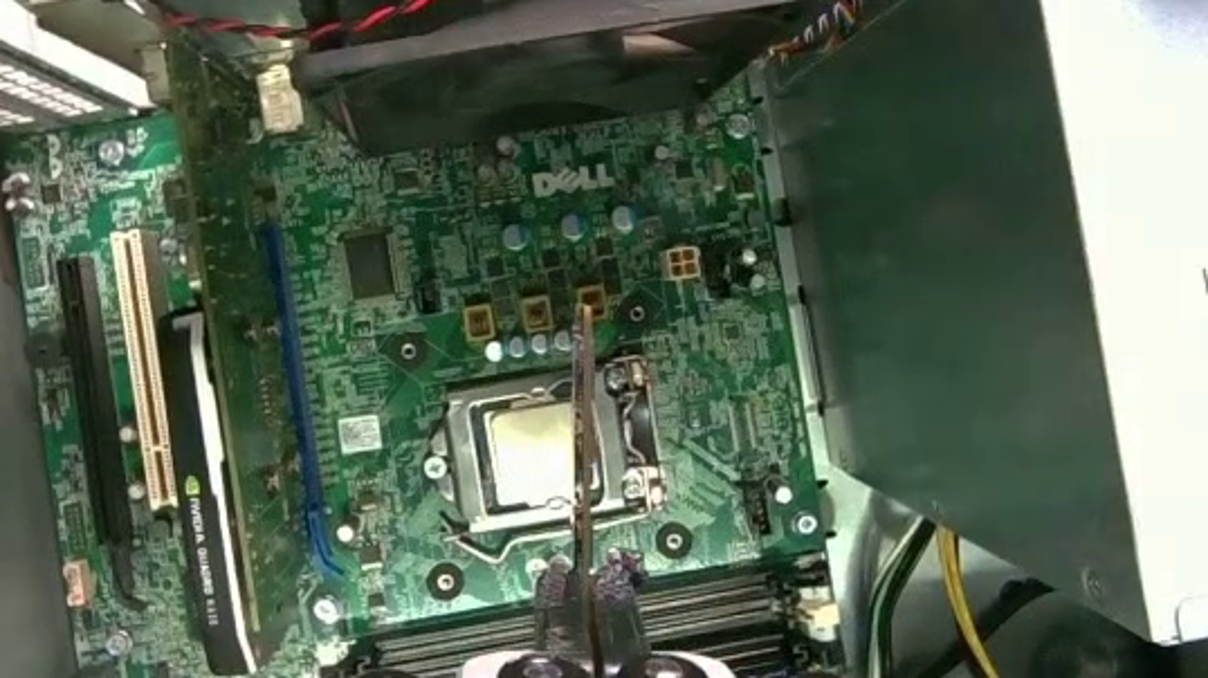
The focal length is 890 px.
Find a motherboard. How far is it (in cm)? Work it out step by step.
Pixel: (299, 342)
Edge pixels: (46, 429), (788, 337)
Size in the image = sqrt((788 - 46)^2 + (429 - 337)^2) = 748 px
Real size ≈ 24.2 cm
Depth = focal length * real size / size in the image = 890 * 24.2 / 748 = 28.8 cm
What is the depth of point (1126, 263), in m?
0.153
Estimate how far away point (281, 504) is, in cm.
24.7
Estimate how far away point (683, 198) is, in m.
0.294
